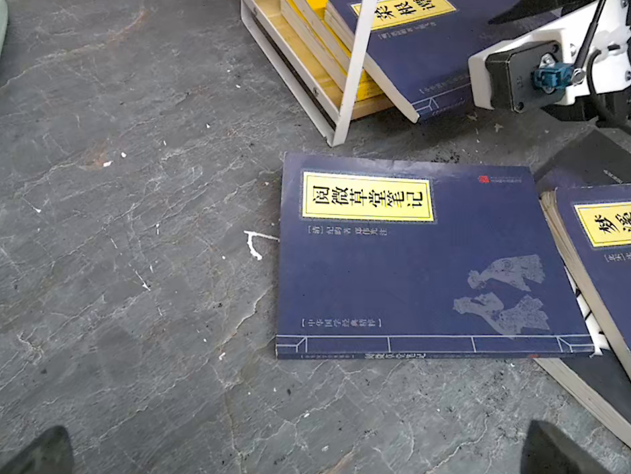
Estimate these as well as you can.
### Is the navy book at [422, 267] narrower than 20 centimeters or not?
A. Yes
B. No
A

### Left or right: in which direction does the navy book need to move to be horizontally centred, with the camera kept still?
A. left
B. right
A

